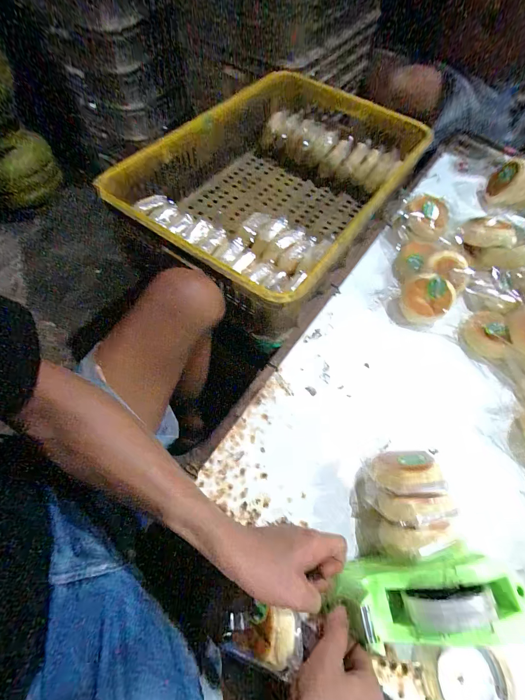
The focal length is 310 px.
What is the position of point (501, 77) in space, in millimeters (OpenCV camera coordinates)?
(574, -655, 734)

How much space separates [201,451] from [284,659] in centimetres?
24.4

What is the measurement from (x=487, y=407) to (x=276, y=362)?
1.141ft

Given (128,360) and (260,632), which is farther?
(128,360)

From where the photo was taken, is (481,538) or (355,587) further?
(481,538)

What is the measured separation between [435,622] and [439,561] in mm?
56

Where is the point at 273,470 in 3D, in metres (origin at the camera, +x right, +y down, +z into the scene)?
(0.017, 0.179, 0.453)

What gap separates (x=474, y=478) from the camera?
0.46 m

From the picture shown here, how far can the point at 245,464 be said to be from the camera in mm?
455

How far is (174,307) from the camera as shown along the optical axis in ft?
1.40

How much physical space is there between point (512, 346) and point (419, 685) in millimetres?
485

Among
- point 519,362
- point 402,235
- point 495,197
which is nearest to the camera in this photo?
point 519,362

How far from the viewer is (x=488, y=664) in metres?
0.36

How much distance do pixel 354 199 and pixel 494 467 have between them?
611 mm

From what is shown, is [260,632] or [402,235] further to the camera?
[402,235]

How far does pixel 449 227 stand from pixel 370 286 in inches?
7.91

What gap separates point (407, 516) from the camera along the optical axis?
36.8 centimetres

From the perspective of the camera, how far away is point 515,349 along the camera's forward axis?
1.664 ft

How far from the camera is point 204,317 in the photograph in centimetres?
44.5

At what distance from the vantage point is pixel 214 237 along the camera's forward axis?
560mm

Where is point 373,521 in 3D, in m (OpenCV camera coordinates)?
(0.148, 0.227, 0.406)

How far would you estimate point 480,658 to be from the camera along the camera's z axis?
0.37 m

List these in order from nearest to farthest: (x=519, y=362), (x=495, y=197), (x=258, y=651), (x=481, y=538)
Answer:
1. (x=258, y=651)
2. (x=481, y=538)
3. (x=519, y=362)
4. (x=495, y=197)
